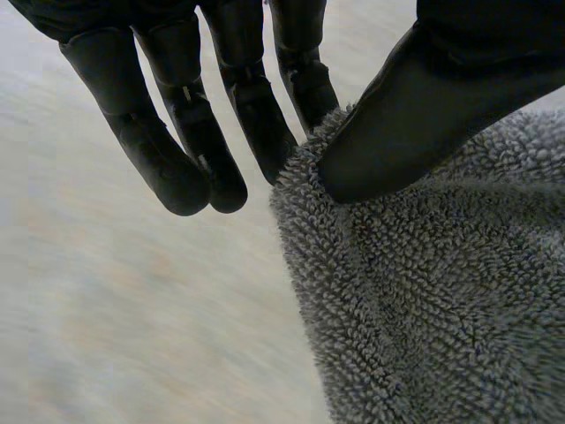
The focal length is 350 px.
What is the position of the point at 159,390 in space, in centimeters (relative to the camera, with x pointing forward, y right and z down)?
(48.4, -17.5, 24.8)

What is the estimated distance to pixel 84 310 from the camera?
1.625 feet

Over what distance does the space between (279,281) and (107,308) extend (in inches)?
9.96

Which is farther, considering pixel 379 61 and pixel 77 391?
pixel 379 61

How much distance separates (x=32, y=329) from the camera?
485 millimetres

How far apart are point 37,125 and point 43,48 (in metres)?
0.14

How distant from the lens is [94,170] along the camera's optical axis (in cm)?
53.5

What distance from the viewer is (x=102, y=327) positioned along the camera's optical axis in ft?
1.62

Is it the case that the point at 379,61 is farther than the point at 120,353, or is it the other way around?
the point at 379,61

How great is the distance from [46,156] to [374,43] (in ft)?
1.92

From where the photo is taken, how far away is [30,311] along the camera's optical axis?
0.49 m

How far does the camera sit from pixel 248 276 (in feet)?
1.72

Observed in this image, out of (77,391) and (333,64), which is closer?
(77,391)

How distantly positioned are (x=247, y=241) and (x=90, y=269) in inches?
9.20

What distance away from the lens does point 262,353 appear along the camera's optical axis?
0.51 metres

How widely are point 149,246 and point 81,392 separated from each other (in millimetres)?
219

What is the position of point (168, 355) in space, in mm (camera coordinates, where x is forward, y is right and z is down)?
(494, -165, 201)

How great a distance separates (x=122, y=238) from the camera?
51.9cm

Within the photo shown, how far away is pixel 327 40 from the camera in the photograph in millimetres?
617

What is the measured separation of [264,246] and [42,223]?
1.093 feet

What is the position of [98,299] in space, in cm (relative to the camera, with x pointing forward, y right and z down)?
(50.0, -26.8, 12.3)
